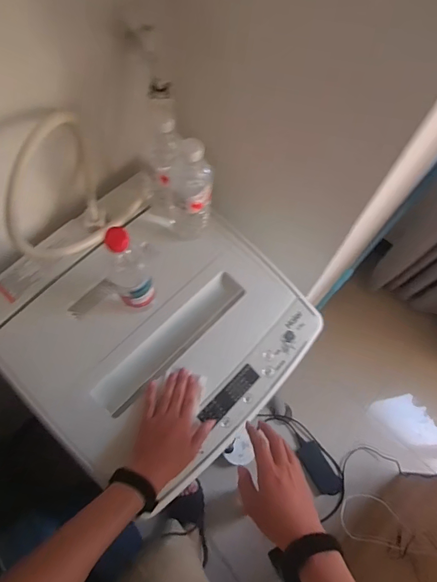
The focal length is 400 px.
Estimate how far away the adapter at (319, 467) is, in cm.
144.6
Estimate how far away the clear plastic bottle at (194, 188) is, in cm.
67.9
